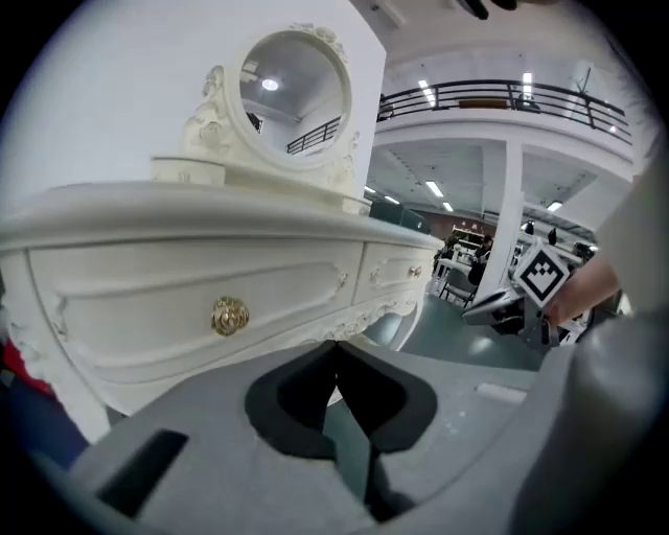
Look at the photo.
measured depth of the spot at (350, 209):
57.2 cm
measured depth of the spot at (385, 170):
399.9 cm
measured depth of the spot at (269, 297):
15.6 cm
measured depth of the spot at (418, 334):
122.0 cm
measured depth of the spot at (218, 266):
11.2 cm
